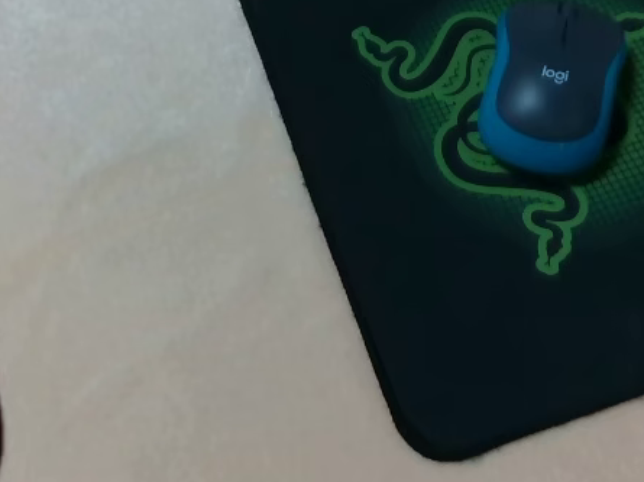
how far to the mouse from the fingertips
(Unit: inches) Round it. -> around 11 inches
